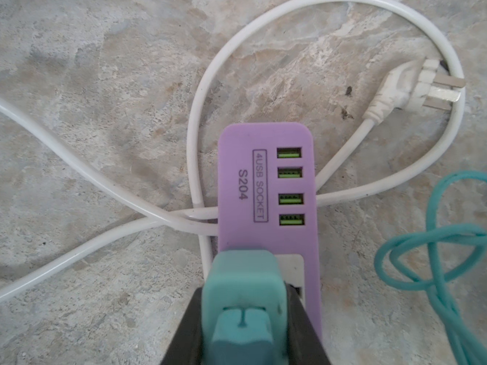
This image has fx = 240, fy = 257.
Prompt: Is the purple power strip located at 263,185 more than 5 cm off the line the gripper points along?
A: No
B: Yes
Response: A

Prompt: Moving the purple power strip located at 263,185 so it sits at the teal plug located at 243,291: farther from the camera, or closer to the camera?
A: closer
B: farther
Response: A

Prompt: in the photo, does the teal plug located at 243,291 have to go down or up to get to the purple power strip located at 263,185?
A: down
B: up
Response: B

